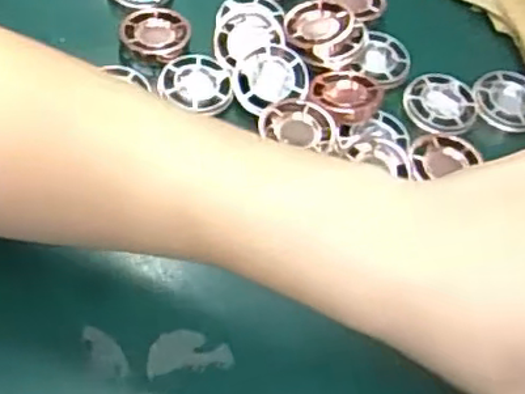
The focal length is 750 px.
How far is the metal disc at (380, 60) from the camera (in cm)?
41.9
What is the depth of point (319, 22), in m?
0.416
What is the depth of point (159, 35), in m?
0.416
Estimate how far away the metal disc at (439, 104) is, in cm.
40.7
